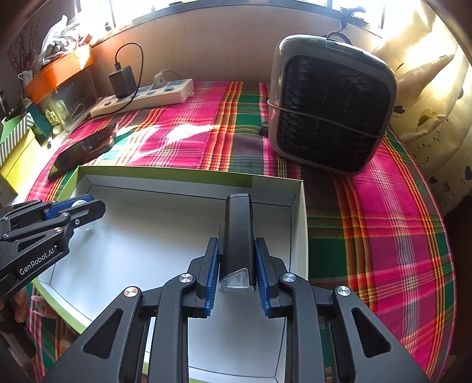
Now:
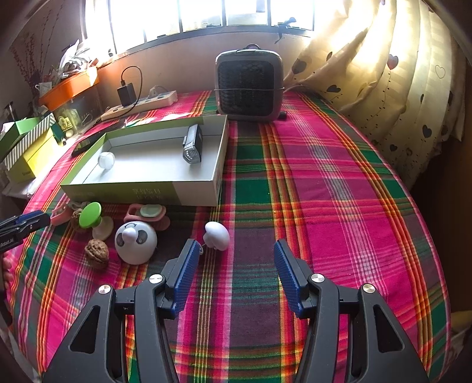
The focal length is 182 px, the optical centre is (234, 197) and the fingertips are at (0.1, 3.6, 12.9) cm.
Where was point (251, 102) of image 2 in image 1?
[333, 145]
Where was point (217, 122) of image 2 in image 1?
[279, 187]
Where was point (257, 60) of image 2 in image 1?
[364, 73]
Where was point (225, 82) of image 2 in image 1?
[296, 96]
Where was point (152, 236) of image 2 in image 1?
out of view
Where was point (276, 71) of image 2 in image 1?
[391, 103]
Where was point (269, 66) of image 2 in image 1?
[383, 91]
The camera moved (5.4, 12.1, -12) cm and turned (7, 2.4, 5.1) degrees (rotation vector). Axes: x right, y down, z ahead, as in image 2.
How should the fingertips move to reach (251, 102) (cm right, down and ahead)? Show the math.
Same point in image 1: (333, 145)
Lens distortion: too large to triangulate
Depth ~ 27.1 cm
Right of the camera ~ 2.7 cm
Down from the camera ~ -15.8 cm
Offset = (right, down, depth) - fingertips = (2.7, -15.8, 27.1) - (0.1, 3.6, 12.9) = (2.6, -19.4, 14.2) cm
Would the fingertips close on that exact spot? no
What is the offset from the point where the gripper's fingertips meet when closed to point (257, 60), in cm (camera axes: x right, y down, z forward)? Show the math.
Same point in image 1: (364, 73)
Lens distortion: too large to triangulate
Depth ~ 22.0 cm
Right of the camera ~ 3.5 cm
Down from the camera ~ -21.1 cm
Offset = (right, down, depth) - fingertips = (3.5, -21.1, 22.0) - (0.1, 3.6, 12.9) = (3.4, -24.7, 9.1) cm
Would the fingertips close on that exact spot? no
